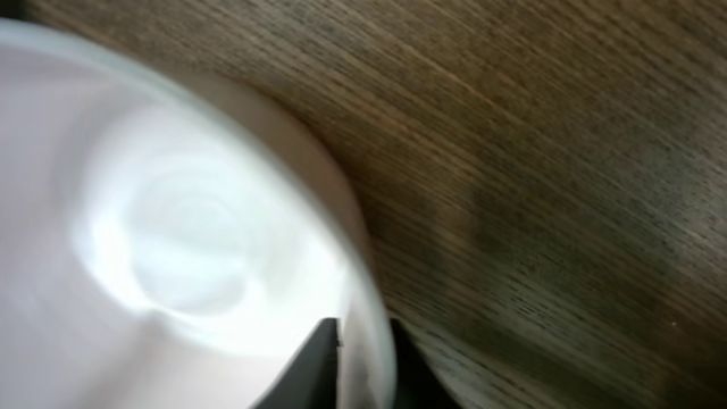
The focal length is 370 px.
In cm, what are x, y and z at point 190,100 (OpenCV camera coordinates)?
(-4.6, -2.8, 9.7)

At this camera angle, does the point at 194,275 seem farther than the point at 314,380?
Yes

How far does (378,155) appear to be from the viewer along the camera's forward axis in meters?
0.100

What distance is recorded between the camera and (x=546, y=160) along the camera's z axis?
0.095m

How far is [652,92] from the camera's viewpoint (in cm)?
8.5

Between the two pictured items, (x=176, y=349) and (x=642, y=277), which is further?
(x=176, y=349)

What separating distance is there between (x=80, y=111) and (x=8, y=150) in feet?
0.073

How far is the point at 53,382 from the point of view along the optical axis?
115 mm

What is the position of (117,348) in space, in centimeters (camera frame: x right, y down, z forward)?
(-8.4, 4.8, 12.3)

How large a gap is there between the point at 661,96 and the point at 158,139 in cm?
12.8

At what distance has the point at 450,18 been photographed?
0.277 ft

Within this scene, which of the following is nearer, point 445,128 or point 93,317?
point 445,128

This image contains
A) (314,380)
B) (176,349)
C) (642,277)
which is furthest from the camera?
(176,349)

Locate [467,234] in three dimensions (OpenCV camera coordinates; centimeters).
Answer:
(3.0, 0.8, 10.7)

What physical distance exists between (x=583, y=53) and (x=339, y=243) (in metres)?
0.078

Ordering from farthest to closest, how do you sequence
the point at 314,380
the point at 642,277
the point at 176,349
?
1. the point at 176,349
2. the point at 642,277
3. the point at 314,380

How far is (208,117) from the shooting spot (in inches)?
3.85

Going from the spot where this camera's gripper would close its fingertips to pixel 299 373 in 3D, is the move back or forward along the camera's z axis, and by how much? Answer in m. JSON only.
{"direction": "back", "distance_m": 0.030}

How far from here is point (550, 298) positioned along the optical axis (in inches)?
4.41

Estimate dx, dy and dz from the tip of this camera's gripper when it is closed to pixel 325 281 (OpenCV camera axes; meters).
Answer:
(-0.011, -0.010, 0.018)

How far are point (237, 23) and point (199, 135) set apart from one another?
31 millimetres

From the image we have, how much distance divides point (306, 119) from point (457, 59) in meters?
0.041

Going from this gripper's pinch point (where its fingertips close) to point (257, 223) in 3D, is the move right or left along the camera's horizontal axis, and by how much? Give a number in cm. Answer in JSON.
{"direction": "left", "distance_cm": 3.1}

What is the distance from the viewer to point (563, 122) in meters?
0.090

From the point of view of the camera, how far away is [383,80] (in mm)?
92

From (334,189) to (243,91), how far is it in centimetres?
3.6

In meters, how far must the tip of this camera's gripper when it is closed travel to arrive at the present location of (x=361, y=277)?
0.021
